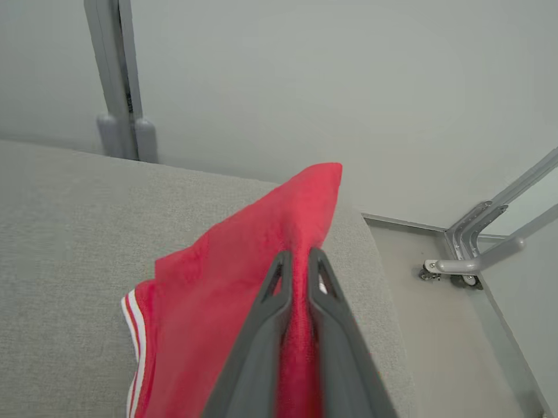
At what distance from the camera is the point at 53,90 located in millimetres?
438

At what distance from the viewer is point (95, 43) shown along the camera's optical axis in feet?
1.305

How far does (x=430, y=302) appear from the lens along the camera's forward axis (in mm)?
771

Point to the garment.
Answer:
(249, 260)

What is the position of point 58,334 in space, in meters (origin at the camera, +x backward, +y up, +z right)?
(-0.248, -0.108, -0.189)

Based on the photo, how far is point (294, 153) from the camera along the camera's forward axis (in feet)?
1.869

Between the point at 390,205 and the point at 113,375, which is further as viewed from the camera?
the point at 390,205

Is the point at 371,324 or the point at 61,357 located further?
the point at 371,324

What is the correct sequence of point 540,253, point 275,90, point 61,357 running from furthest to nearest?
1. point 540,253
2. point 275,90
3. point 61,357

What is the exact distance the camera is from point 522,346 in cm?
63.8

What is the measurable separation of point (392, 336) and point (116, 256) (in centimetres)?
32.6

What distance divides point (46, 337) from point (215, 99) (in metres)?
0.376

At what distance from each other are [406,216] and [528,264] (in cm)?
31.8

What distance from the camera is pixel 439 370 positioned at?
65.1 cm

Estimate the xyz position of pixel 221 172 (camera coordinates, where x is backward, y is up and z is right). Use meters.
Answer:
(-0.590, 0.075, -0.117)

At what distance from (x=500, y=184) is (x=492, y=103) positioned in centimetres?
30.0

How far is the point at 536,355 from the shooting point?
1.975 ft

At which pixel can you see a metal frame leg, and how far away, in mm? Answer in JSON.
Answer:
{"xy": [469, 265], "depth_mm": 806}

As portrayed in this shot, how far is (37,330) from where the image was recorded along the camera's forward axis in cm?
24.6
